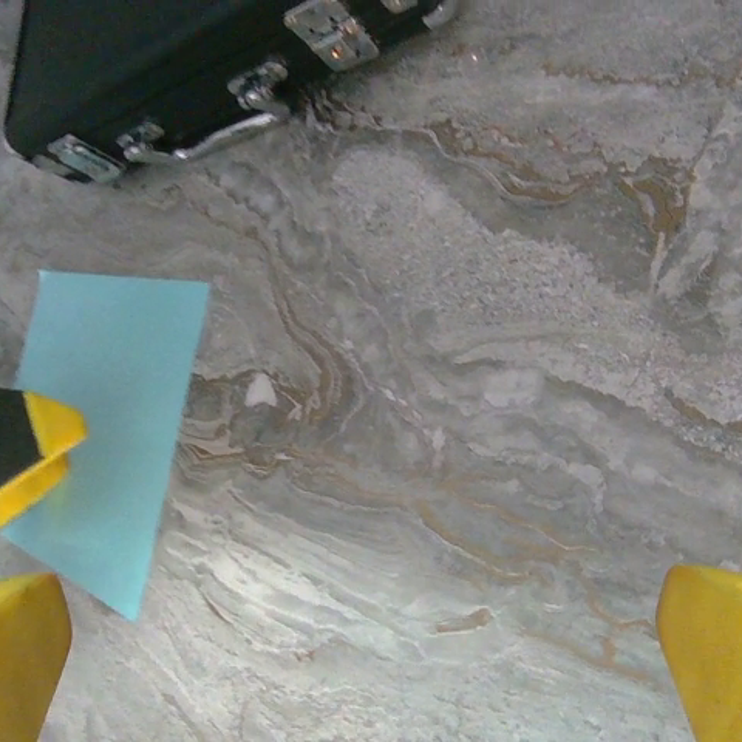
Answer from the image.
the sheet seen at (107, 418) lateral offset - 16 centimetres left
